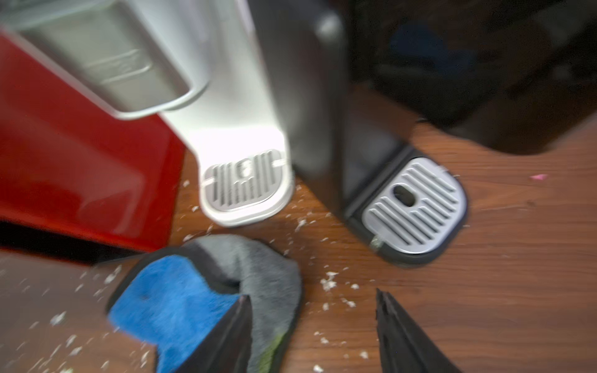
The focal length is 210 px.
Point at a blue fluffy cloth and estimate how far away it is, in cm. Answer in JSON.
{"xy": [168, 308], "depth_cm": 17.8}
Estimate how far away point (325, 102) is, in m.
0.11
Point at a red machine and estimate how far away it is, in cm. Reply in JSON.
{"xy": [90, 168], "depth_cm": 19.6}
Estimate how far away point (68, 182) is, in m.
0.18
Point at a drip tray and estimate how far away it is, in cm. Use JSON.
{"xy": [411, 216], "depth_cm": 20.6}
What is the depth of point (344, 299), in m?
0.21
